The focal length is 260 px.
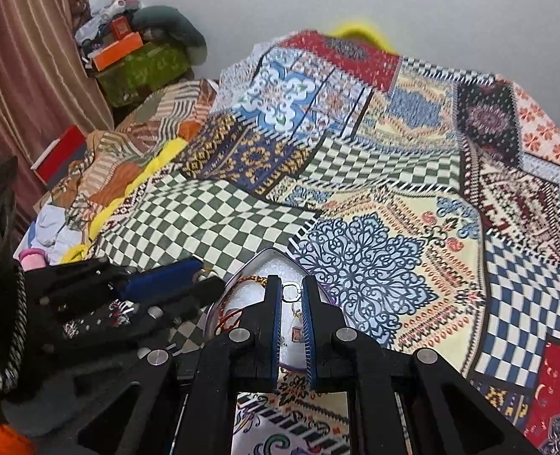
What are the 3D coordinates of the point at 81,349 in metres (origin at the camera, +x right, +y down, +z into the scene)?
(-0.089, 0.055, 0.082)

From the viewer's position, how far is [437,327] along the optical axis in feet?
0.489

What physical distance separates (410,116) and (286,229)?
1.126 feet

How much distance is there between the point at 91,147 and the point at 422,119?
100.6cm

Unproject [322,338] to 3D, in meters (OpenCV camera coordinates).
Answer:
(0.014, 0.036, 0.079)

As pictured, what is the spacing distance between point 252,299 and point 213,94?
2.600ft

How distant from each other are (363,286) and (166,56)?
62.42 inches

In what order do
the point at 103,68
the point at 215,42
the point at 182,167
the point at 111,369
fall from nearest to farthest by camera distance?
1. the point at 111,369
2. the point at 182,167
3. the point at 103,68
4. the point at 215,42

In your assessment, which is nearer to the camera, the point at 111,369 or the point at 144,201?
the point at 111,369

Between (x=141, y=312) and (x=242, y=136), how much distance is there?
32.1 centimetres

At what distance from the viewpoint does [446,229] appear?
8.05 inches

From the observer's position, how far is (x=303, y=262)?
8.86 inches

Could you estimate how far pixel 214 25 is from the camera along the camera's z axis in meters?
1.110

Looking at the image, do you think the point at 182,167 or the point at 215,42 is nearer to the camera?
the point at 182,167

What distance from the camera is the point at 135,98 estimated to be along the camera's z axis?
3.909ft

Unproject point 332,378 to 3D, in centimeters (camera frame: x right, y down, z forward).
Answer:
(1.5, 4.4, 6.6)

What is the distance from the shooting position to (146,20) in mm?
904

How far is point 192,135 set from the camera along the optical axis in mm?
743

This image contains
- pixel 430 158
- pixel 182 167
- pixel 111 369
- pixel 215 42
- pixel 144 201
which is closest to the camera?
pixel 111 369

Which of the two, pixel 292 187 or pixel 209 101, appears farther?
pixel 209 101

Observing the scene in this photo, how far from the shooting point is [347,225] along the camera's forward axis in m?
0.235

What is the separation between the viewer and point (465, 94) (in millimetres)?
403

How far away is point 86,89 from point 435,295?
1.875 meters
